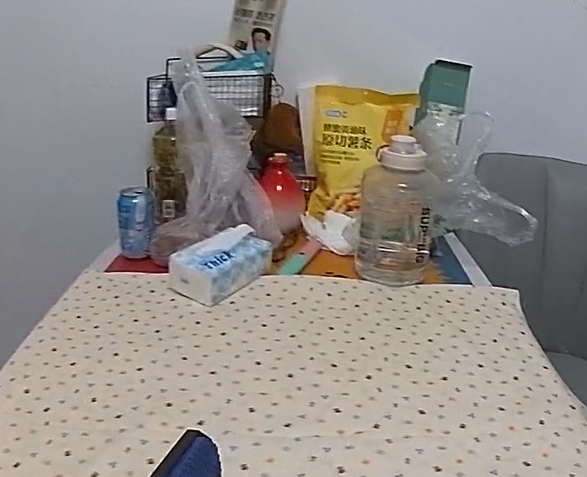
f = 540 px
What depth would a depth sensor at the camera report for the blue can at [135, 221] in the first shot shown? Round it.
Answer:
87 cm.
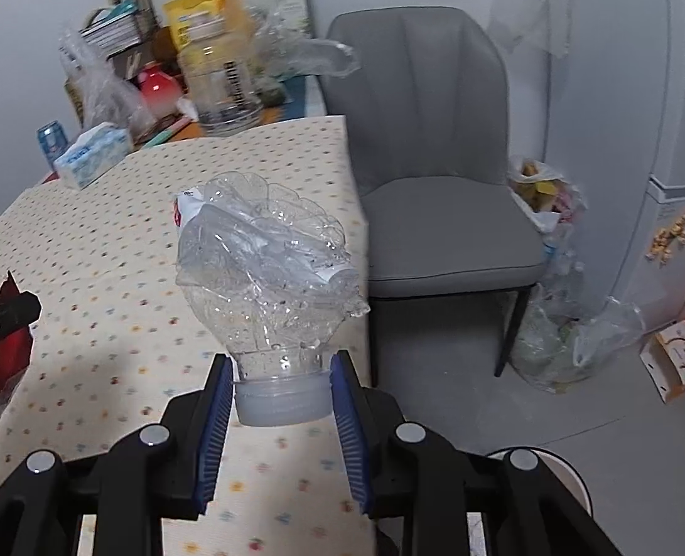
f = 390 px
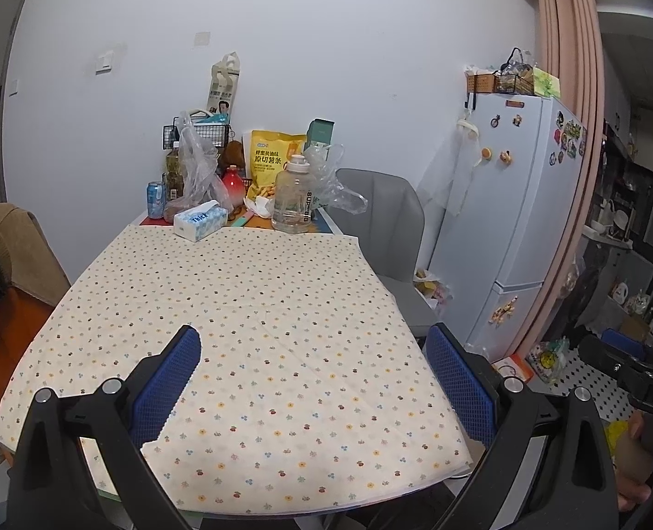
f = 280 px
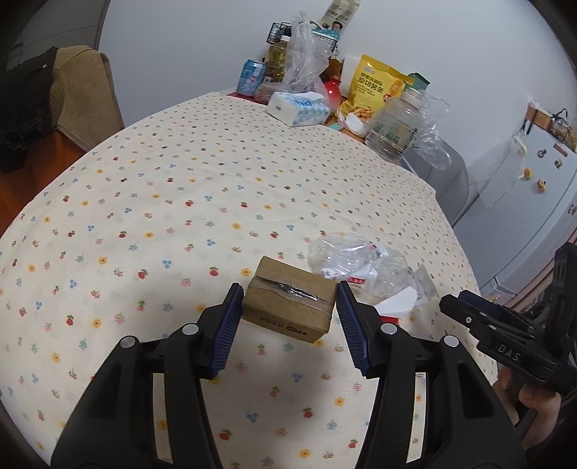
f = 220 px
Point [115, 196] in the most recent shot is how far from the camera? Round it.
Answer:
17 cm.
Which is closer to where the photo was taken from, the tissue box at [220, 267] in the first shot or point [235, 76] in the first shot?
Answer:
The tissue box at [220, 267] in the first shot.
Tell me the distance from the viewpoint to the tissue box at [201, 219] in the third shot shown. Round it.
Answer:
67 cm.
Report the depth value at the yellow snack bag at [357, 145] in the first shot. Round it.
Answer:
100 cm.
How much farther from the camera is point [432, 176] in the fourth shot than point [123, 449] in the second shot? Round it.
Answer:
83 cm.
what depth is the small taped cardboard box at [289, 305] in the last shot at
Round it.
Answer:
11 cm.
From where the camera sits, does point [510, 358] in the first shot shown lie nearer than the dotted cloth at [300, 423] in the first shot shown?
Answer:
Nope.
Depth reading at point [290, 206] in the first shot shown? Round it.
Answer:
99 cm.
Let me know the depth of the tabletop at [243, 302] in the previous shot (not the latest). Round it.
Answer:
51 cm.
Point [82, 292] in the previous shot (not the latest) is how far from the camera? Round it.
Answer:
40 cm.
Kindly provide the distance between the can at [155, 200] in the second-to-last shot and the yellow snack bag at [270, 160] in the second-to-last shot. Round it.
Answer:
43 cm.
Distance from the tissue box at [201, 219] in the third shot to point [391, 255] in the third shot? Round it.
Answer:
90 cm.
